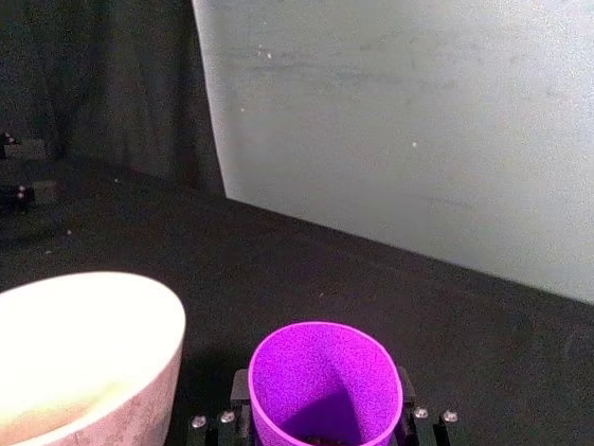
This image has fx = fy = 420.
Query: Estimate how far the spot at pixel (74, 172) lies from the spot at pixel (466, 193) in the physical scene. A rough figure will do. Answer in a sentence.
Result: My estimate is 68 centimetres.
Query: how about the cup, is it farther than 30 centimetres from the camera
Return a boolean.
Result: False
Query: Give me the direct distance from the spot at pixel (230, 272) to the spot at pixel (136, 407). A rough figure will do. Answer in a sentence.
Result: That's roughly 25 centimetres.
Query: Can the camera see the pale-rimmed bowl right now? Return a boolean.
Result: True
